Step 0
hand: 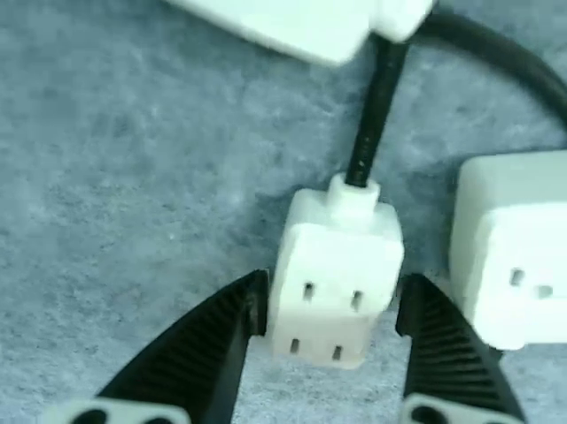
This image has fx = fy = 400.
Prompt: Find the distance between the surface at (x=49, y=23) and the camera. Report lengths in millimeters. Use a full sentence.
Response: From the viewpoint of this photo, the surface at (x=49, y=23) is 94 millimeters away.

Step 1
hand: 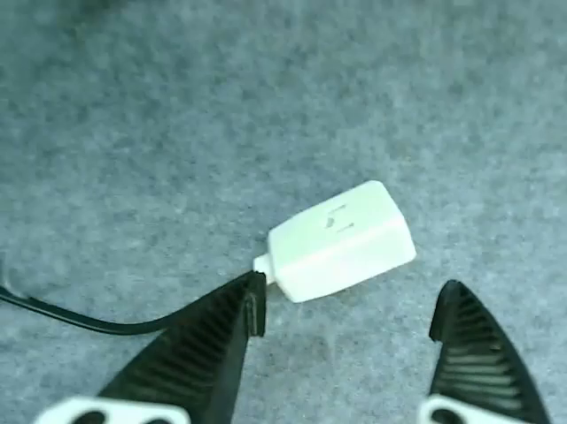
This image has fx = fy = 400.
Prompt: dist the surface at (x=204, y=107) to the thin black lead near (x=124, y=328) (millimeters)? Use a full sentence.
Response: The 3D distance between the surface at (x=204, y=107) and the thin black lead near (x=124, y=328) comes to 102 millimeters.

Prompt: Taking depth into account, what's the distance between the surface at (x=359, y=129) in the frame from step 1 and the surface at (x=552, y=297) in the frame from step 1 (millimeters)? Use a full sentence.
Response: A string stretched from the surface at (x=359, y=129) in the frame from step 1 to the surface at (x=552, y=297) in the frame from step 1 would measure 109 millimeters.

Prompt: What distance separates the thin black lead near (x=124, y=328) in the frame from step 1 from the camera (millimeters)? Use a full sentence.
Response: Judging by eye, the thin black lead near (x=124, y=328) in the frame from step 1 is 175 millimeters from the camera.

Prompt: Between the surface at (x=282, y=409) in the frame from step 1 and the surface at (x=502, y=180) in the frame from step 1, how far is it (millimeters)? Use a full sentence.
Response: From the surface at (x=502, y=180) in the frame from step 1 to the surface at (x=282, y=409) in the frame from step 1 it is 140 millimeters.

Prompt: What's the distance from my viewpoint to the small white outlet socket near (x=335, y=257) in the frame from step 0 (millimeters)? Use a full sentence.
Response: The camera is separated from the small white outlet socket near (x=335, y=257) in the frame from step 0 by 108 millimeters.

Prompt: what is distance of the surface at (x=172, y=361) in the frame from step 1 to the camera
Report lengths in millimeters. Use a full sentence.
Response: The distance between the camera and the surface at (x=172, y=361) in the frame from step 1 comes out to 86 millimeters.

